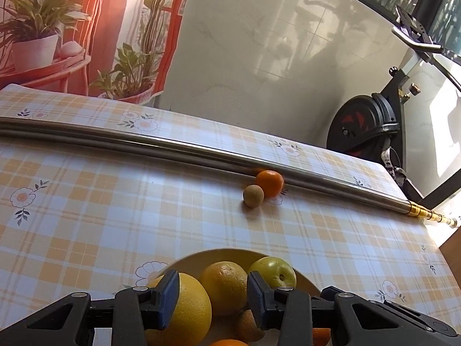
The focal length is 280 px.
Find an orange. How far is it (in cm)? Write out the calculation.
Pixel: (269, 179)
Opposite edges: (262, 171), (279, 193)
Apparent span = √((279 - 262)² + (193 - 171)²) = 28 px
Actual span ≈ 3.7 cm
Distance = focal length · actual span / apparent span = 280 · 3.7 / 28 = 37.0 cm
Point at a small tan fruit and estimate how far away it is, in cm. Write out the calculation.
Pixel: (253, 194)
Opposite edges: (250, 185), (257, 206)
Apparent span = √((257 - 250)² + (206 - 185)²) = 22 px
Actual span ≈ 2.8 cm
Distance = focal length · actual span / apparent span = 280 · 2.8 / 22 = 35.6 cm
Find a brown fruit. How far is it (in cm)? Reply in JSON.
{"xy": [246, 330], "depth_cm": 20.9}
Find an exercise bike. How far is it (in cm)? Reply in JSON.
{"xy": [366, 129], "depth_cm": 113.1}
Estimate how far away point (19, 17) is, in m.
0.394
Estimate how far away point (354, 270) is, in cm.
32.9
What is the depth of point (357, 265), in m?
0.336
